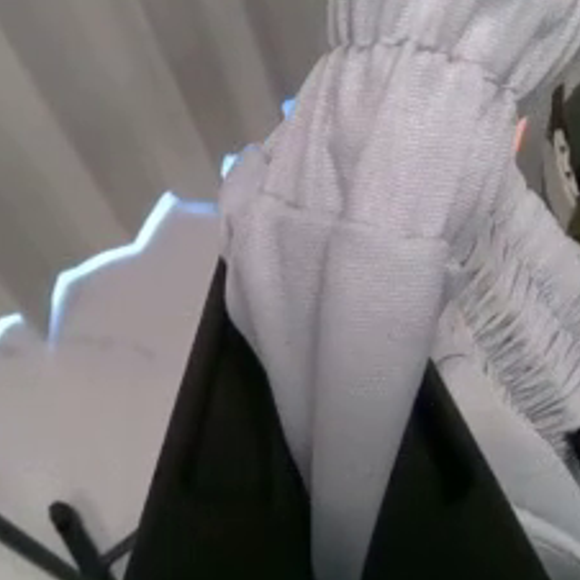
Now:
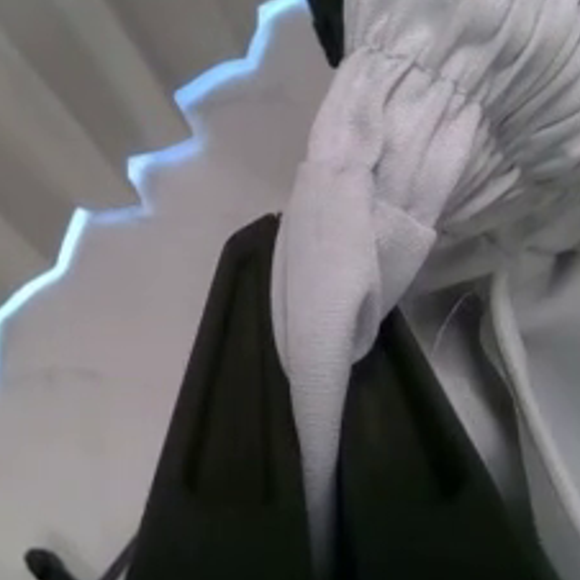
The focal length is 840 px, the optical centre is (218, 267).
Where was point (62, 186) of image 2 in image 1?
[162, 173]
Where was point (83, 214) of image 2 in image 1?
[170, 199]
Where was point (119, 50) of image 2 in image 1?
[243, 54]
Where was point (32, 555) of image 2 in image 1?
[55, 507]
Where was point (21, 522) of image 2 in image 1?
[51, 472]
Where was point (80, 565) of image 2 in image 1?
[98, 526]
